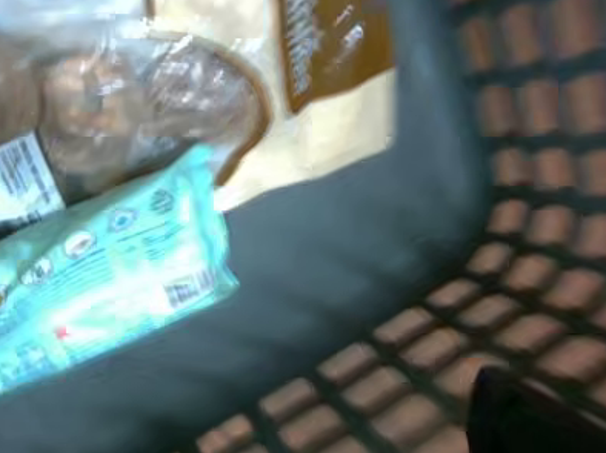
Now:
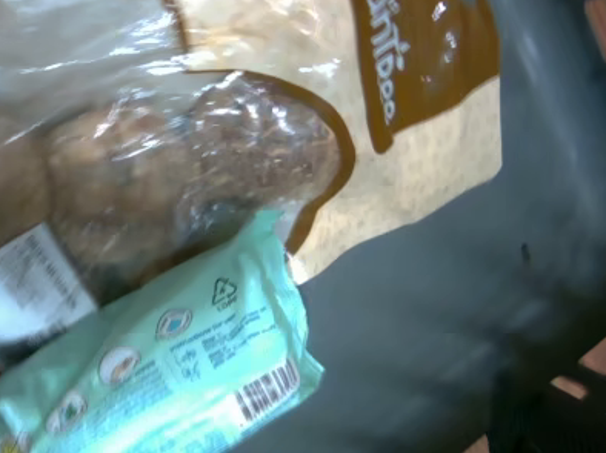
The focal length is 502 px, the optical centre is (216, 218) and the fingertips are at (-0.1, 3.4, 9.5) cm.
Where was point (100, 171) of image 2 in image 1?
[79, 99]
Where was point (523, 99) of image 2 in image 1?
[413, 93]
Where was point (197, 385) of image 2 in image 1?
[136, 273]
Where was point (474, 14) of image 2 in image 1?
[375, 17]
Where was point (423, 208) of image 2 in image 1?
[324, 166]
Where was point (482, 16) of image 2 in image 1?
[380, 20]
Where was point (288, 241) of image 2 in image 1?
[217, 176]
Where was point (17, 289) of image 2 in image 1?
[9, 179]
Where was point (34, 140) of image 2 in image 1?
[34, 68]
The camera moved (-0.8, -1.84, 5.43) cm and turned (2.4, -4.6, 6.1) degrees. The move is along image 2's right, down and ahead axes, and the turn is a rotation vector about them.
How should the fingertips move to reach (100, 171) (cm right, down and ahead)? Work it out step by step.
Match in image 1: (79, 99)
Lens distortion: small
Corrected for the turn = (79, 99) rotated by (-2.4, 4.6, -6.1) degrees = (112, 136)
Parallax in y = 136 − 171 = -35 px
Pixels from centre = 136 − 218 = -82 px
Depth = (focal length × move down − pixels from centre × move ahead) / parallax = (502 × (-1.84) − (-82) × 5.43) / (-35) = (-923.68 − (-445.26)) / (-35) = -478.42 / (-35) = 13.7 cm
Right of the camera = (x − centre x) × depth / focal length = (100 − 216) × 13.7 / 502 = -3.2 cm
Down from the camera = (y − centre y) × depth / focal length = (171 − 218) × 13.7 / 502 = -1.3 cm
Offset = (right, down, depth) − fingertips = (-3.2, -1.3, 13.7) − (-0.1, 3.4, 9.5) = (-3.1, -4.7, 4.2) cm
Would closing now pinch that exact spot? no
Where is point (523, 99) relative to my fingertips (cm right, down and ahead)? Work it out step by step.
Match in image 1: (413, 93)
Lens distortion: small
Corrected for the turn = (413, 93) rotated by (-2.4, 4.6, -6.1) degrees = (445, 88)
Parallax in x = 445 − 523 = -78 px
Pixels from centre = 445 − 216 = 229 px
Depth = (focal length × move right − pixels from centre × move ahead) / parallax = (502 × (-0.8) − 229 × 5.43) / (-78) = (-401.6 − 1243.47) / (-78) = -1645.07 / (-78) = 21.1 cm
Right of the camera ≈ 13.1 cm
Down from the camera ≈ -5.1 cm
Offset = (right, down, depth) − fingertips = (13.1, -5.1, 21.1) − (-0.1, 3.4, 9.5) = (13.2, -8.5, 11.6) cm
Would closing now pinch that exact spot? no
